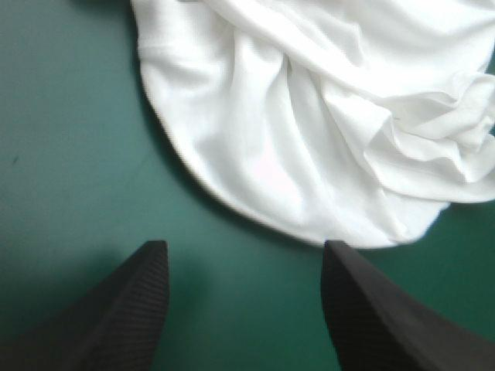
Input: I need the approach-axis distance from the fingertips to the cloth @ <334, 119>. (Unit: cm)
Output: 6.7
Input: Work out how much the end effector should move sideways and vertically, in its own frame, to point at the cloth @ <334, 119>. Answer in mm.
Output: right: 39; up: 31
